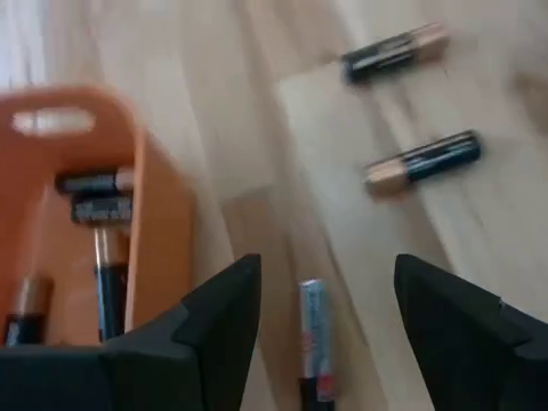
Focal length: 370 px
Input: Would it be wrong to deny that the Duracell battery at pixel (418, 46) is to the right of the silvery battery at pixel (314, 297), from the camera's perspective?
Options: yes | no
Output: yes
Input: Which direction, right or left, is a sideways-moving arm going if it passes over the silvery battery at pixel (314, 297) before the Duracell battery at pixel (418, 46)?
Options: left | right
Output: right
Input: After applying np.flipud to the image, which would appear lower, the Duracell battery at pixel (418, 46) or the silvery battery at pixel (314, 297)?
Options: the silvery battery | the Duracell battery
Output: the Duracell battery
